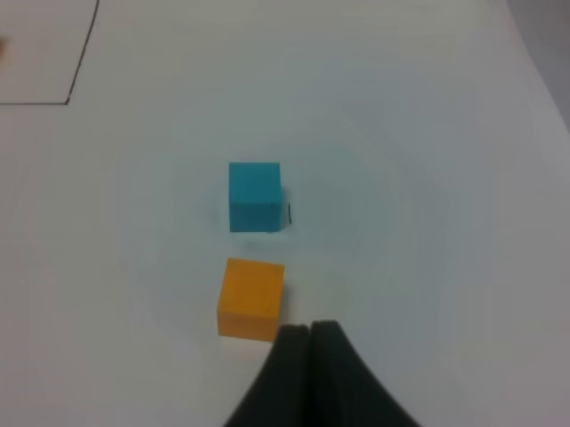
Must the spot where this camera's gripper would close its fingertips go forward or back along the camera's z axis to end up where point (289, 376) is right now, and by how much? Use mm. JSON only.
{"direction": "back", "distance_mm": 28}

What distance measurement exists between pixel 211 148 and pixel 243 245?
0.362 ft

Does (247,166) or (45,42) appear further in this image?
(45,42)

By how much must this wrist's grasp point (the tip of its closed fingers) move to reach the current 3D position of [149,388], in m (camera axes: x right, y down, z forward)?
(-0.092, 0.082, 0.235)

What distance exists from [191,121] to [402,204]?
0.687 ft

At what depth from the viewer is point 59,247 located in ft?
1.359

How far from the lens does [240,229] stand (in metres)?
0.432

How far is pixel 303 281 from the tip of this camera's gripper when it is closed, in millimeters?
292

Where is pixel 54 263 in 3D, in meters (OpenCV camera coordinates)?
(-0.171, 0.035, 0.406)

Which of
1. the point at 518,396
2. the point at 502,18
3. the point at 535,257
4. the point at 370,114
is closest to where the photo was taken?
the point at 518,396

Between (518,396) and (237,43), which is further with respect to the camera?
(237,43)

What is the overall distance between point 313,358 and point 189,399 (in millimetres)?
276

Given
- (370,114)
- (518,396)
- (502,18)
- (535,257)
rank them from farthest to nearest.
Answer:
(502,18), (370,114), (535,257), (518,396)

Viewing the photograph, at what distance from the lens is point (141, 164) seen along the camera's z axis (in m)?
0.471

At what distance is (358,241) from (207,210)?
12.7 centimetres

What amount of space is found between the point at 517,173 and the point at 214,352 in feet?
1.034

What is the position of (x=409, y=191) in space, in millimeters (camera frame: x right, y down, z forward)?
(110, -22, 470)

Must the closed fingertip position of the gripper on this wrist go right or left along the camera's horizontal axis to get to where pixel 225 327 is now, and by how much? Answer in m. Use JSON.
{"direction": "left", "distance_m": 0.044}

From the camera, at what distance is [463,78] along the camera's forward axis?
568 mm

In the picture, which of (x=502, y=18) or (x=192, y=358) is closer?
(x=192, y=358)

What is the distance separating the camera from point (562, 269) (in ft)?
1.405

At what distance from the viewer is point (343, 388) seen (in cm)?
8.8

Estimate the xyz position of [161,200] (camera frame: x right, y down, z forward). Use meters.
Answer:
(-0.101, -0.014, 0.448)

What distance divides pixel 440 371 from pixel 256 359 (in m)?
0.128

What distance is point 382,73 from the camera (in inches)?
22.32

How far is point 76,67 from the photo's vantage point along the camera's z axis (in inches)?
21.33

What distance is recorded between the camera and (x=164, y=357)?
1.208 ft
